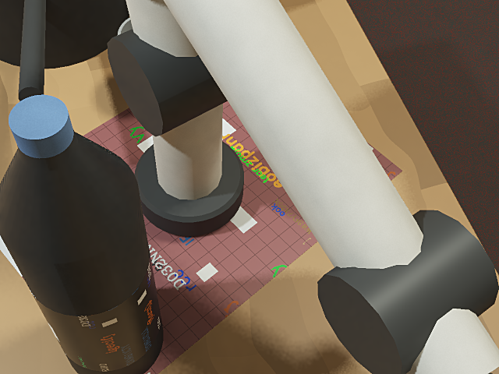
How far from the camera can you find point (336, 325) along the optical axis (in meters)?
0.471

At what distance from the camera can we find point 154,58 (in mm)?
480

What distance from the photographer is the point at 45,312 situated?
458mm

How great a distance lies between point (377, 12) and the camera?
2.023m

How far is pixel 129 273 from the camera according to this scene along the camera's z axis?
428 mm

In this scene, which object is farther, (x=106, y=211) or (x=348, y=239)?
(x=348, y=239)

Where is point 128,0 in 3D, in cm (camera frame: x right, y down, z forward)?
(-8.8, -13.5, 47.2)

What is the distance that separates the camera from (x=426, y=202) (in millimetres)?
692

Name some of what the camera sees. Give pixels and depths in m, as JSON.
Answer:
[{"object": "bottle", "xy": [80, 241], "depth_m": 0.373}]

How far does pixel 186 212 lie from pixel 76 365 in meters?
0.173

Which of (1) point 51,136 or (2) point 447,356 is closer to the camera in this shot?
(1) point 51,136

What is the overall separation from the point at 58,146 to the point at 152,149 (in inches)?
13.10

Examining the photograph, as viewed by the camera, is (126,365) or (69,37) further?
(69,37)

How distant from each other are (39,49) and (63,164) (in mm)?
303

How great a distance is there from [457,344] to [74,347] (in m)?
0.279

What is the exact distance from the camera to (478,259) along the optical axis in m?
0.434

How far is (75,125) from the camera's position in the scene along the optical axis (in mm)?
728

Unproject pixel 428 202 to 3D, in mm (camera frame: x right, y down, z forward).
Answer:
(190, 16, 692)
